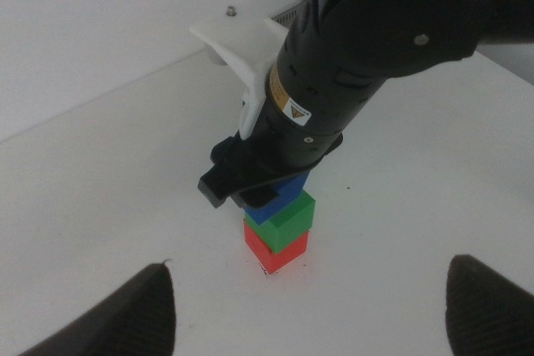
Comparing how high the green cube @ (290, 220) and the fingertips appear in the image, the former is higher.
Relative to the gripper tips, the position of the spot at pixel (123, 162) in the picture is higher.
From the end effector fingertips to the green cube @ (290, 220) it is 29.8 centimeters.
